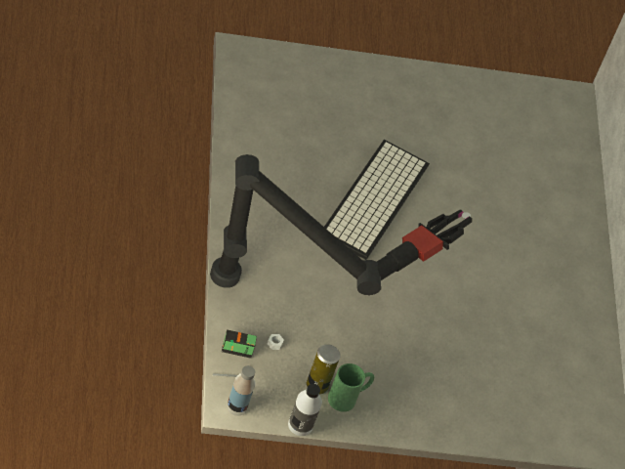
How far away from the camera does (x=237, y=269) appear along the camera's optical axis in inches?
217.12

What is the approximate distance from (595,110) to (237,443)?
130.6 centimetres

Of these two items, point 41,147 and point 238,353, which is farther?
point 41,147

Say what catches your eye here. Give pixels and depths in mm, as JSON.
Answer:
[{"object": "mug", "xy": [348, 387], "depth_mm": 5296}, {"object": "keyboard", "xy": [376, 198], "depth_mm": 5752}]

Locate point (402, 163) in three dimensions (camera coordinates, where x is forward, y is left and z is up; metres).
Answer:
(5.841, -0.224, 0.176)

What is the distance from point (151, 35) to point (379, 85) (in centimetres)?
134.8

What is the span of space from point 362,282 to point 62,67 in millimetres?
2084

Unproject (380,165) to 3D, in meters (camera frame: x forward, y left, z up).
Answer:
(5.819, -0.168, 0.170)

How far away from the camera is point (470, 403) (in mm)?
5462

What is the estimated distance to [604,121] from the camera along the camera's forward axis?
19.771ft

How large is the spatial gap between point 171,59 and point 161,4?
8.71 inches

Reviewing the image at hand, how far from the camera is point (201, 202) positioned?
6.806 m

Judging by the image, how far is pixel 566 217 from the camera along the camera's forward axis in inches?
230.83

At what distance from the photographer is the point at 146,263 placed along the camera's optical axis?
6.636 metres

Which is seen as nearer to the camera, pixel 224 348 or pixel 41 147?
pixel 224 348

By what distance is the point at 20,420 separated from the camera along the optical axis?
624.2cm

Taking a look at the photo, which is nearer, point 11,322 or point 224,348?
point 224,348

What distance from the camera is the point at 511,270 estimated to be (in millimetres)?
5725
